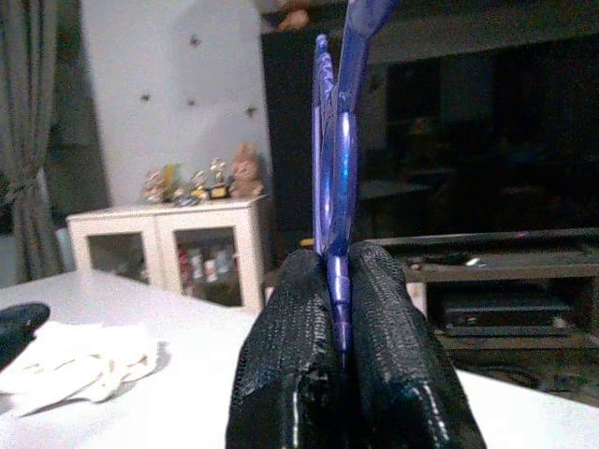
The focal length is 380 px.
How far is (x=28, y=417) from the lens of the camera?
1.674ft

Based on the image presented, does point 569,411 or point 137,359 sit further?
point 137,359

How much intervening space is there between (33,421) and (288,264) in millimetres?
599

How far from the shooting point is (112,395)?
54.1cm

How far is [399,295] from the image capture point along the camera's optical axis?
7.4 cm

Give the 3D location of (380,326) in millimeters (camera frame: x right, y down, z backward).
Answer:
(14, 18, -65)

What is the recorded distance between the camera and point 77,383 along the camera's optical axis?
532mm

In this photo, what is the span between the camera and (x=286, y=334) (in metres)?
0.06

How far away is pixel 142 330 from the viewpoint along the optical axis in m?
0.66

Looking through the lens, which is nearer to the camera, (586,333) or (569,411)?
(569,411)

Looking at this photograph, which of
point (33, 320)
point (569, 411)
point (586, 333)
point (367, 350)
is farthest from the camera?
point (586, 333)

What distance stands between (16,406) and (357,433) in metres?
0.67

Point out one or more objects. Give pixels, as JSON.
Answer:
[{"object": "blue hanger", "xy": [342, 140]}]

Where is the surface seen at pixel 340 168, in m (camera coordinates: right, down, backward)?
(0.009, -0.011, -0.082)

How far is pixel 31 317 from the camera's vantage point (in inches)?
10.12

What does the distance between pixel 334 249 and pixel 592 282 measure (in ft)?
4.65

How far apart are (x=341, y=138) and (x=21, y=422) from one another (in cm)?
63.4

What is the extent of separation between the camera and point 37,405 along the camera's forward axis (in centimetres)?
51.6
